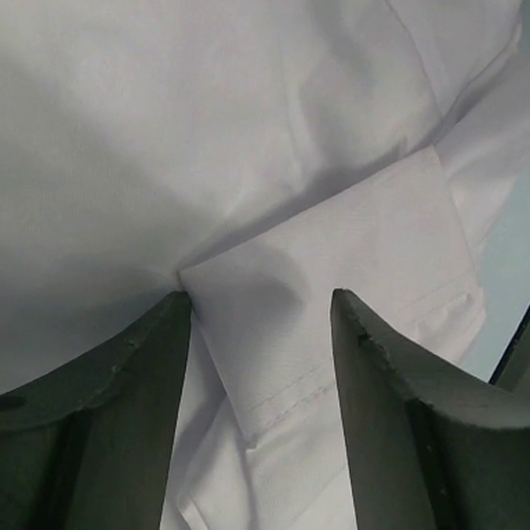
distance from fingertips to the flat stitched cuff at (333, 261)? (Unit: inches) 1.3
